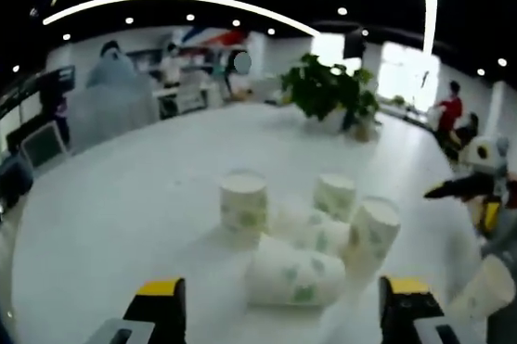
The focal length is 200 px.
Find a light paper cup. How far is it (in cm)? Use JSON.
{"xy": [243, 192], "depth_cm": 20.5}
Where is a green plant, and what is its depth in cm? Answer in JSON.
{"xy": [319, 88], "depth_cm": 58.7}
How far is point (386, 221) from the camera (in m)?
0.185
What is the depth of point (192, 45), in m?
3.512
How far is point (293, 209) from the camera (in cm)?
22.2
